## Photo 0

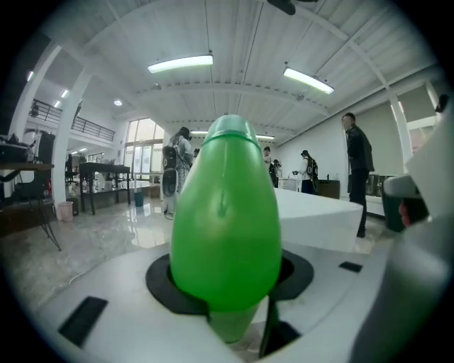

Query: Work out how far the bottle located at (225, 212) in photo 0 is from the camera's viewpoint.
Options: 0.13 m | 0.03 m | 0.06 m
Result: 0.06 m
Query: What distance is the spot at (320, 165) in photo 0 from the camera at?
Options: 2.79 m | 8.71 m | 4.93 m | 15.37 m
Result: 2.79 m
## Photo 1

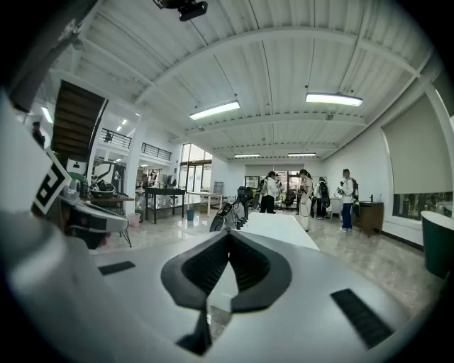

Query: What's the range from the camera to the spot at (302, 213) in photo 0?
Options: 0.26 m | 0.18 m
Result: 0.26 m
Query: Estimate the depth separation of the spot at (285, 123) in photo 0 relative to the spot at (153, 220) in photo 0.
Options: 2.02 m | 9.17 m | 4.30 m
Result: 2.02 m
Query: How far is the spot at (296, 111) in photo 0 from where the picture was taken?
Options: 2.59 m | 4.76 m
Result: 2.59 m
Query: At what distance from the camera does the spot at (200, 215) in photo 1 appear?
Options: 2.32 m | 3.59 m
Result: 3.59 m
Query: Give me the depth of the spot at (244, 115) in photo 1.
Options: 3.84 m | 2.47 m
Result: 2.47 m
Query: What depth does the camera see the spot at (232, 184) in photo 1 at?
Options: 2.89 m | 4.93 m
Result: 4.93 m
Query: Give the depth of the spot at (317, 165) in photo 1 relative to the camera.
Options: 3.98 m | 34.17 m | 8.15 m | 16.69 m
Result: 3.98 m
